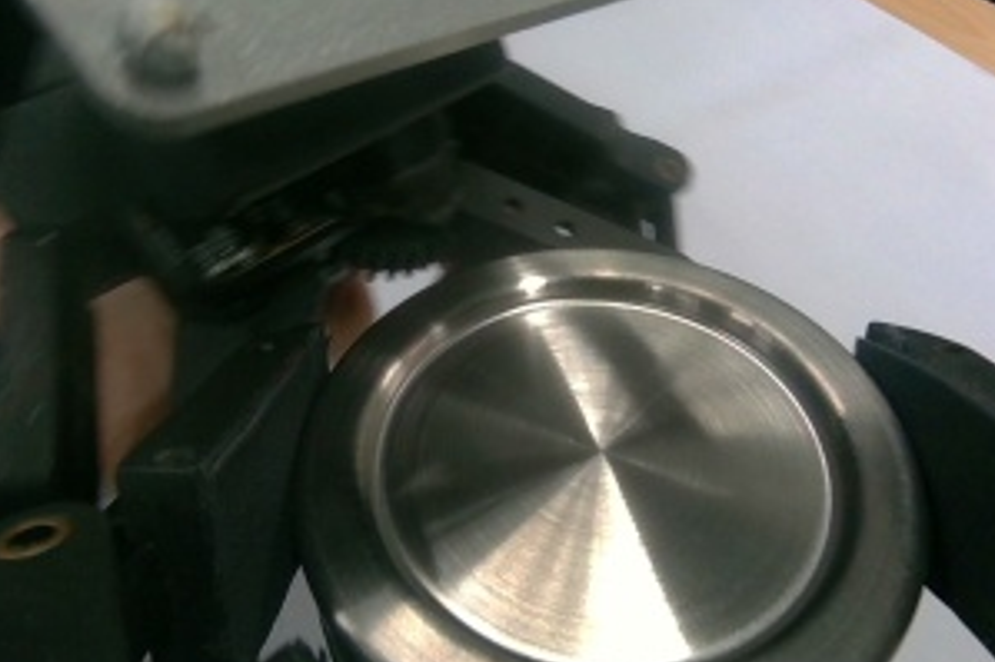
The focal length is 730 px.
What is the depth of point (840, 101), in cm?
40.4
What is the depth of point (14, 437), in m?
0.087
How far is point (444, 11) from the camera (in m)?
0.065
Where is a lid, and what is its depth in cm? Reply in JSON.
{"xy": [603, 474], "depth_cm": 7.6}
